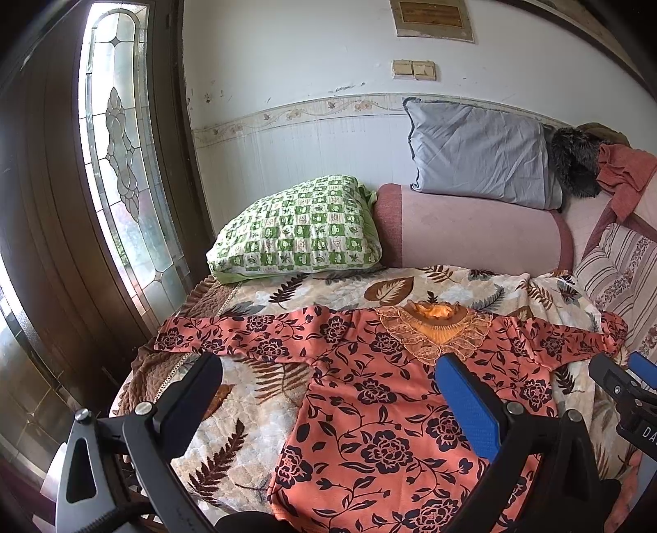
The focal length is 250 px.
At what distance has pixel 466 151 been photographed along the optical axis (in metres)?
0.702

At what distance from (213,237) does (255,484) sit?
120.8cm

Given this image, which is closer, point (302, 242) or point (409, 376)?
point (409, 376)

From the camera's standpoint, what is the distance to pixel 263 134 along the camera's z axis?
96.7cm

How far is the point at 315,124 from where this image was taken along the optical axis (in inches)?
35.55

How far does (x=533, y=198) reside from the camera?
2.179 feet

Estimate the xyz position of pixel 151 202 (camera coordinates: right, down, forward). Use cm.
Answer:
(-74.1, -33.5, 83.6)

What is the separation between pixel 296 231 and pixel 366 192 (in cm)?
37.0

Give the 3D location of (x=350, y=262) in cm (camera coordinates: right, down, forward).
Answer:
(6.5, -5.4, 70.1)

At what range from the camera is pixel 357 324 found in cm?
55.6

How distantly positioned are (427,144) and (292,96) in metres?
0.592

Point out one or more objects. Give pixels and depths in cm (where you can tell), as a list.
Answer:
- green checked pillow (299, 229): 69.9 cm
- glass door (119, 151)
- leaf-print blanket (255, 427): 36.2 cm
- grey pillow (480, 160): 69.5 cm

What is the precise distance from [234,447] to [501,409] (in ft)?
1.345

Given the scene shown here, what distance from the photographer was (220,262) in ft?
2.279

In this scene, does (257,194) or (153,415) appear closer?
(153,415)

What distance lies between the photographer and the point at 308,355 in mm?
486

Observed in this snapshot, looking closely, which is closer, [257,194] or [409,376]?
[409,376]

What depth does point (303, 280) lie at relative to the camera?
2.411 feet
